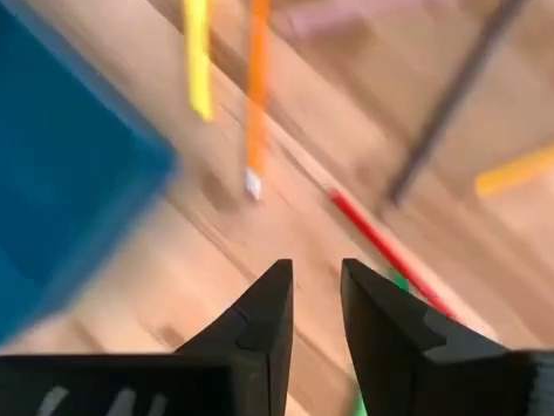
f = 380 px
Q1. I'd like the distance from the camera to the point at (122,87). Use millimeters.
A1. Approximately 292 mm.

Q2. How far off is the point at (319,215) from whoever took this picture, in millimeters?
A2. Its depth is about 263 mm.

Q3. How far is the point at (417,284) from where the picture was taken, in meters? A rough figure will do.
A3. Around 0.25 m.

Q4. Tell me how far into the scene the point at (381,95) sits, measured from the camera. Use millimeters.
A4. 250 mm from the camera.

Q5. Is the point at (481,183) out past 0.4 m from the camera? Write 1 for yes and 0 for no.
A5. 0

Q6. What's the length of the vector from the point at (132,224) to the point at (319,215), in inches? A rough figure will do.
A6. My estimate is 6 in.

